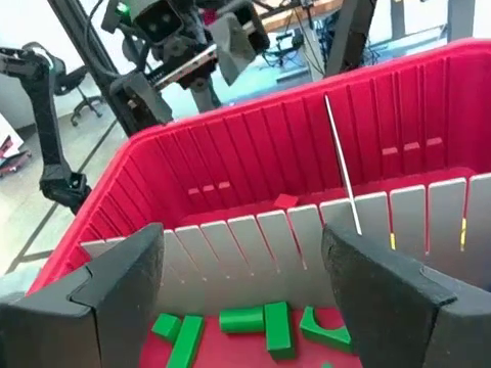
The side of the gripper that the long green block @ <185, 348> is on is the left.
To aim the arm at the wider green block @ <280, 349>, jog it 58 mm to the right and 248 mm down.
Relative to the gripper, the grey divider @ <408, 197> is on the right.
